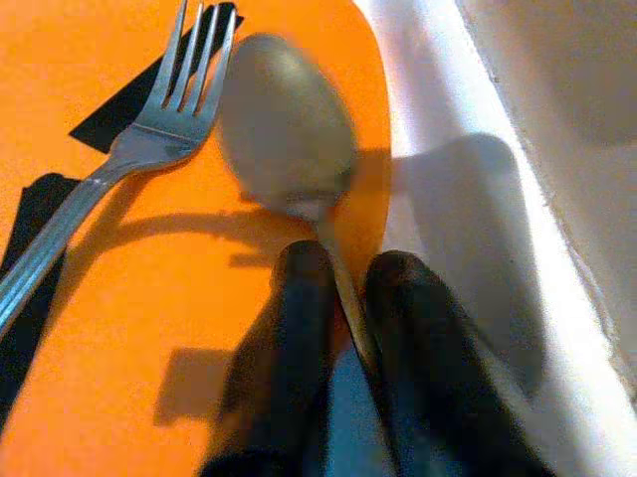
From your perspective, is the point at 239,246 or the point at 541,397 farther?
the point at 239,246

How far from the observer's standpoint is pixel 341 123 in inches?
4.83

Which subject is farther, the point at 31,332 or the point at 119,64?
the point at 119,64

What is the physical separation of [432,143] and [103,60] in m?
0.110

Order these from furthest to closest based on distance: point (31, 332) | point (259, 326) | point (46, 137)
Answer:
point (46, 137)
point (31, 332)
point (259, 326)

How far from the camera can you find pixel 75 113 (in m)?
0.124

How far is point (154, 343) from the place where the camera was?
0.100 metres

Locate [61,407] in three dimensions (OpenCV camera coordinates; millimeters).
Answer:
(-59, 40, 92)

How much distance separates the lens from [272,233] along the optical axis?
111mm

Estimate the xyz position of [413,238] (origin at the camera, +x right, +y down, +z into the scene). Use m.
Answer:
(0.026, 0.001, 0.111)

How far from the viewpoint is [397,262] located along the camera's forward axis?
0.087 m

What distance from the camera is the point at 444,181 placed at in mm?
108

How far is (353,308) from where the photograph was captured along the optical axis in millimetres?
90

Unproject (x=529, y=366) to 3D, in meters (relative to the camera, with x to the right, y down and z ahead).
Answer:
(0.045, 0.028, 0.085)

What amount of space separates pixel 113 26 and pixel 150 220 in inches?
3.01

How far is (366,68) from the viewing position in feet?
0.439

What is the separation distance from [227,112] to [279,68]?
0.069ft

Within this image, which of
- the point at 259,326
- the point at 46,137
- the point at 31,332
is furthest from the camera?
the point at 46,137

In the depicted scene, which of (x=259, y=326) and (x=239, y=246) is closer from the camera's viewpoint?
(x=259, y=326)

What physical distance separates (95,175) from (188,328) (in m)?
0.050

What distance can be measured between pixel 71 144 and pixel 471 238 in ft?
0.382

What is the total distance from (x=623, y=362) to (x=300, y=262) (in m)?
0.064

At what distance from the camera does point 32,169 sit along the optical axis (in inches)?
4.53
